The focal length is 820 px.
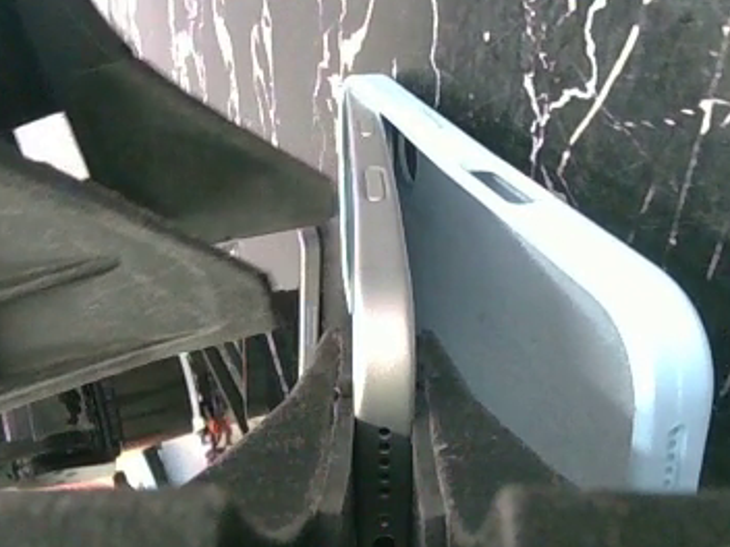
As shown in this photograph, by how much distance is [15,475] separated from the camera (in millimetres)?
470

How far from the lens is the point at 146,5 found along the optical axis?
50.6cm

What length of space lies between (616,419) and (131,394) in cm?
43.5

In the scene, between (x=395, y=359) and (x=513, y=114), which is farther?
(x=513, y=114)

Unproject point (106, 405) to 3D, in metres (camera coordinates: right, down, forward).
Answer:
(-0.158, 0.080, 0.508)

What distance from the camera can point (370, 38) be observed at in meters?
0.23

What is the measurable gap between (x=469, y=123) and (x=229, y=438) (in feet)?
1.19

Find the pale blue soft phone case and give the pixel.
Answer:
(550, 340)

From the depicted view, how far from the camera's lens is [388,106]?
189 mm

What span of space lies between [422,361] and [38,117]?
16.8 centimetres

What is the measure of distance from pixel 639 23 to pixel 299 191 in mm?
131

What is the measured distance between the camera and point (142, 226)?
0.563ft

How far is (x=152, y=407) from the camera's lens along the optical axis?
517 mm

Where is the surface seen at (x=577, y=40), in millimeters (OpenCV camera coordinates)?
(40, -44, 150)

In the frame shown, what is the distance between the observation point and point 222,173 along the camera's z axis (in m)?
0.25

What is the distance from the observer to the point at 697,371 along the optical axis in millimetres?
111

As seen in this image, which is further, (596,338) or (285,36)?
(285,36)

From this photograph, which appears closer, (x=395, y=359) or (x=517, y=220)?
(x=395, y=359)
